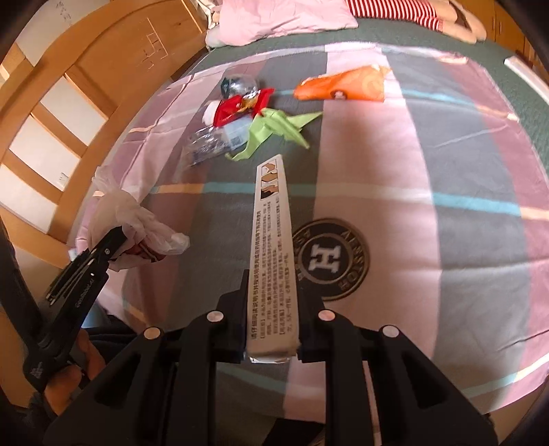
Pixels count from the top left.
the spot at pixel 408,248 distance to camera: 17cm
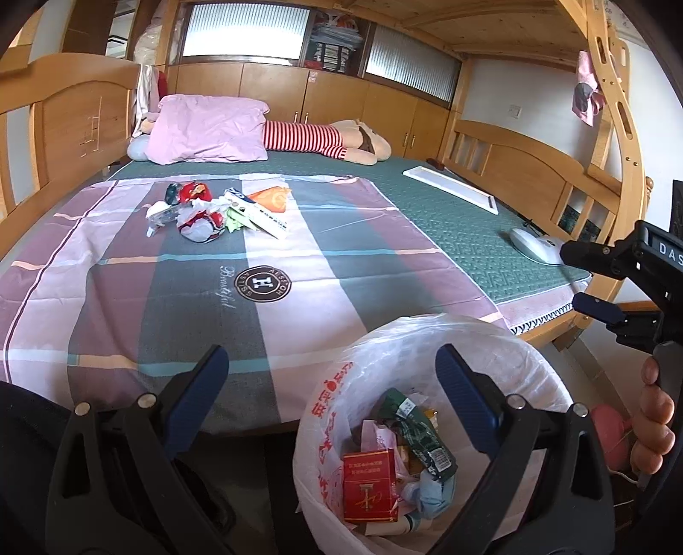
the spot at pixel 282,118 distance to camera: 132cm
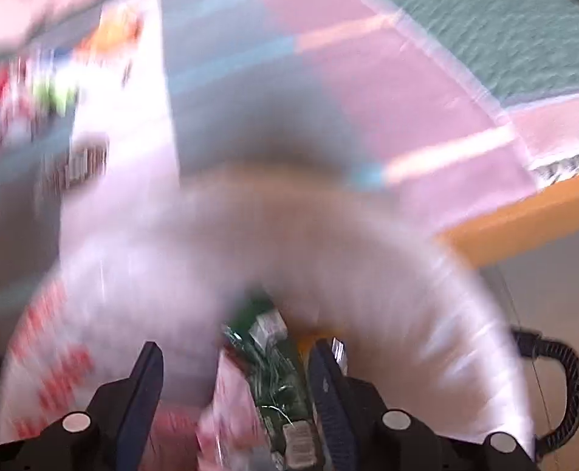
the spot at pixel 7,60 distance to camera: 66cm
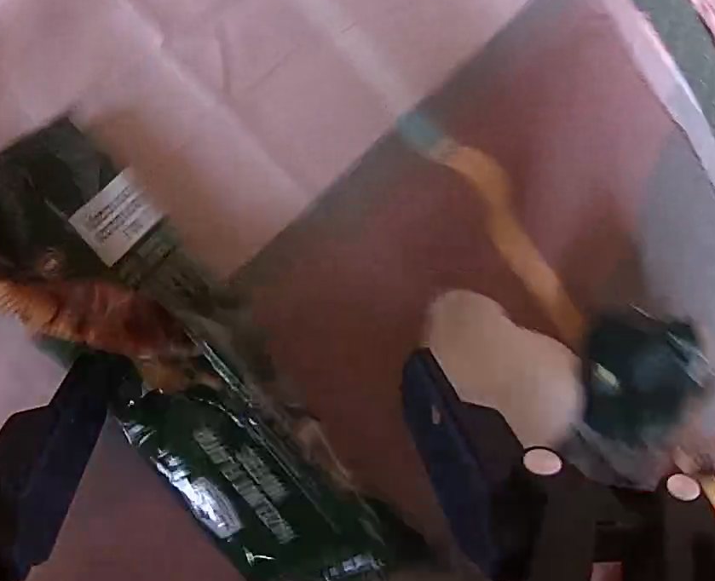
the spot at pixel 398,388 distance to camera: 16cm
